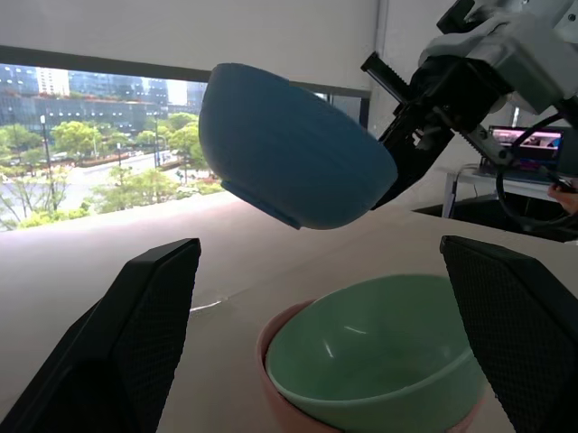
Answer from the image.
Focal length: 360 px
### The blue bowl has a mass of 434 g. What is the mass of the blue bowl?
The blue bowl has a mass of 434 g.

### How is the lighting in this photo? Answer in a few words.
Bright daylight outside, dimmer indoors

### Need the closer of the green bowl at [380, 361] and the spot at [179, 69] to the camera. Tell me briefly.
the green bowl at [380, 361]

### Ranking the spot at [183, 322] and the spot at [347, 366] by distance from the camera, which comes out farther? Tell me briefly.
The spot at [347, 366] is deeper.

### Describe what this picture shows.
From between two black gripper fingers, the picture shows a green bowl nested in a pink bowl on a pale table, with another robot arm holding a tilted blue bowl above it and a window looking out on trees and buildings.

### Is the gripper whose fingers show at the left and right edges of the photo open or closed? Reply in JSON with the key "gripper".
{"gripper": "open"}

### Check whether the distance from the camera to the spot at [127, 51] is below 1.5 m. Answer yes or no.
yes

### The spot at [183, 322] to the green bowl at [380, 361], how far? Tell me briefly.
Around 0.206 m.

